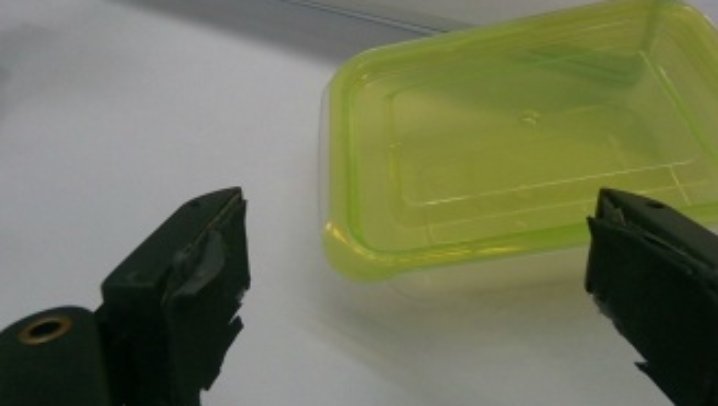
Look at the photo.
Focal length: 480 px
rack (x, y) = Not in the image.
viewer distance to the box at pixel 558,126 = 0.224 m.
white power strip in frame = No.
